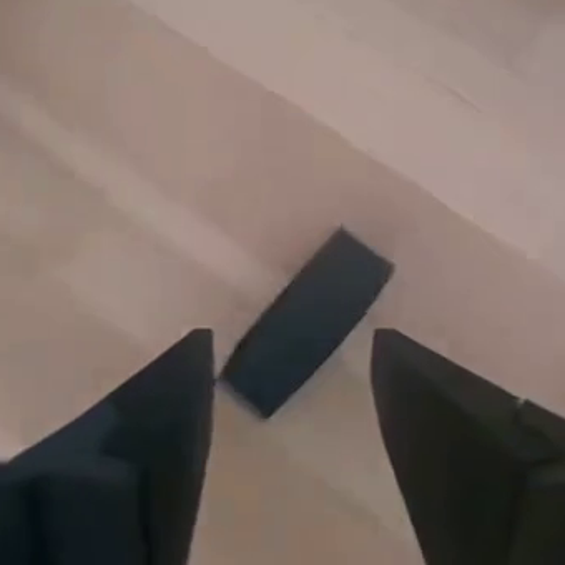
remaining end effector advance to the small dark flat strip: 4.8 cm
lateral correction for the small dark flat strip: Right
